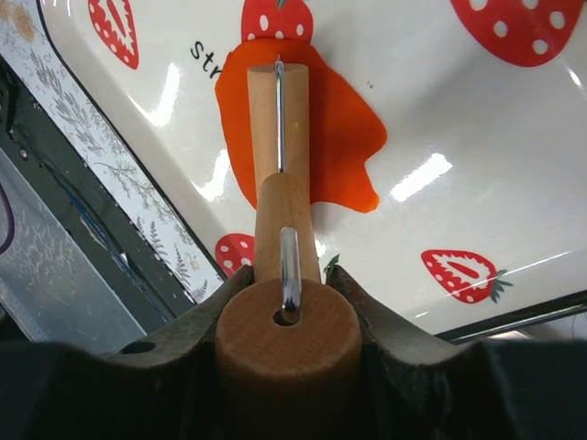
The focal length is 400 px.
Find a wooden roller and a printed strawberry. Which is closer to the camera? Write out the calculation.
Wooden roller: pixel (288, 362), depth ≈ 7.6 cm
Printed strawberry: pixel (460, 269), depth ≈ 21.2 cm
Depths: 7.6 < 21.2
Closer: wooden roller
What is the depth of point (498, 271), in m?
0.201
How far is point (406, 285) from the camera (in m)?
0.234
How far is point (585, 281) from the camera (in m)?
0.181
